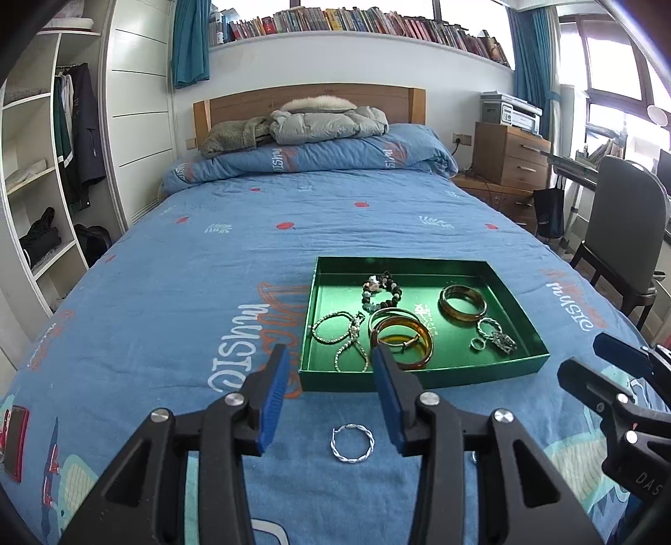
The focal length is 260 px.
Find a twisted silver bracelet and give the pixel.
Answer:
(352,443)

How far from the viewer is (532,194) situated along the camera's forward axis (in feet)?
4.508

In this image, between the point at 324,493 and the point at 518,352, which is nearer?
the point at 324,493

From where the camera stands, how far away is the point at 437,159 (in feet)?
3.890

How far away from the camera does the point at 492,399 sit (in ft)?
0.727

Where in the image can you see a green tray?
[424,377]

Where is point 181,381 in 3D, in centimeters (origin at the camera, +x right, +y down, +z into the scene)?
(-17.8, 11.7, 25.2)

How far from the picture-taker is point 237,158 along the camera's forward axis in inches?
43.19

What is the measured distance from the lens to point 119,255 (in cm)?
56.2

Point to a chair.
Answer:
[625, 234]

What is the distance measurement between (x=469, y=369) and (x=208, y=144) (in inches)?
53.44

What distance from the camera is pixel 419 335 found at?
297 millimetres

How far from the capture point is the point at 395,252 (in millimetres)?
494

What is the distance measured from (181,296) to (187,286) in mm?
28

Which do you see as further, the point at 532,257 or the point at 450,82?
the point at 450,82

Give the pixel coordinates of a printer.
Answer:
(498, 113)

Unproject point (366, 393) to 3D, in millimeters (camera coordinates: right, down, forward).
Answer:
(36, 113, 246)

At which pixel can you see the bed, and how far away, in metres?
(251,251), 0.500 metres

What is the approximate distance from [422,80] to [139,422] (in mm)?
2089

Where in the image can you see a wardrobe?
(45, 167)

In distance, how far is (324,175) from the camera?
3.554 feet

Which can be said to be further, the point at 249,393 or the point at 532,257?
the point at 532,257

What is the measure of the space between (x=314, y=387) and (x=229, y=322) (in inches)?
6.37
